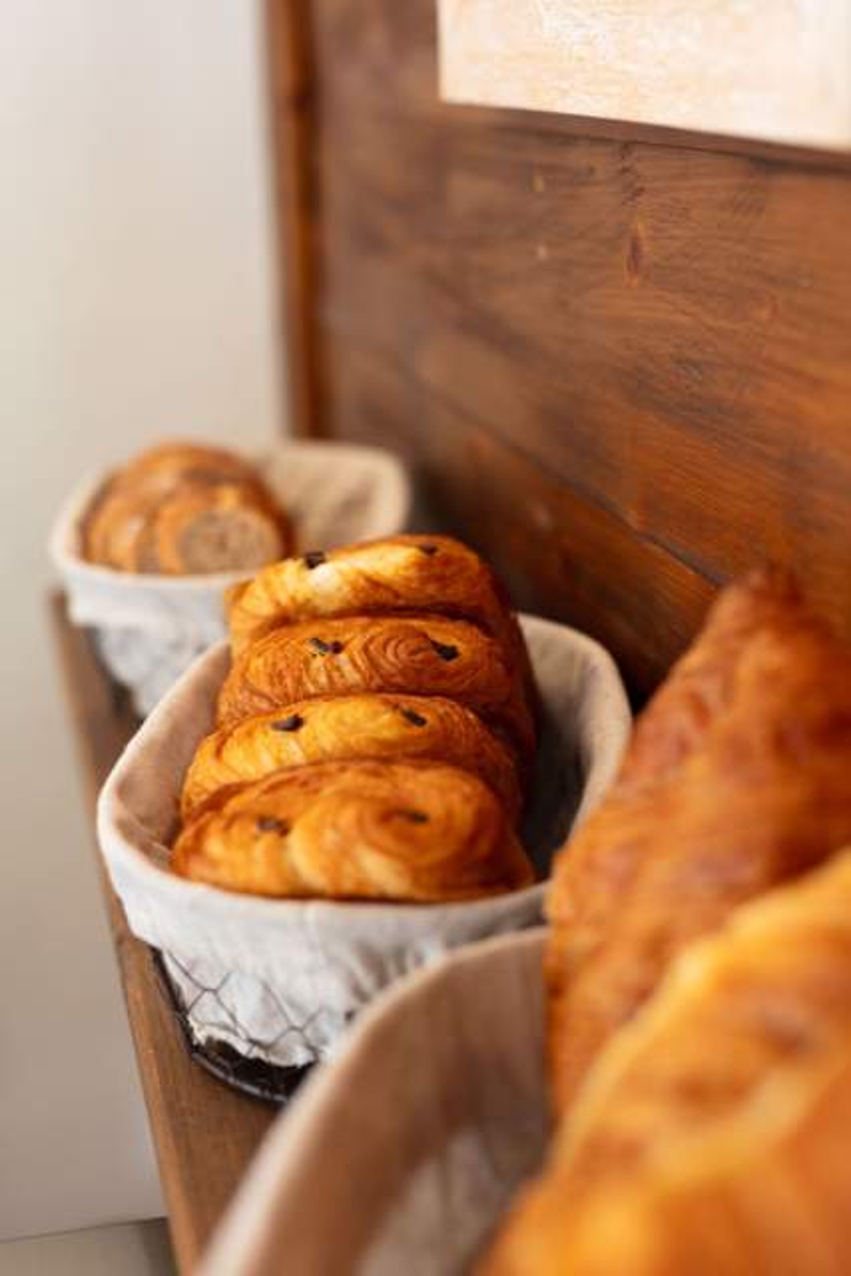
<question>What's the physical length of the golden brown pastry at (359, 834)?
[A] 0.115 m
[B] 0.245 m
[C] 0.523 m</question>
<answer>[A] 0.115 m</answer>
<question>The golden brown pastry at (359, 834) is how far from the camera?
[A] 0.495 m
[B] 0.800 m</question>
<answer>[B] 0.800 m</answer>
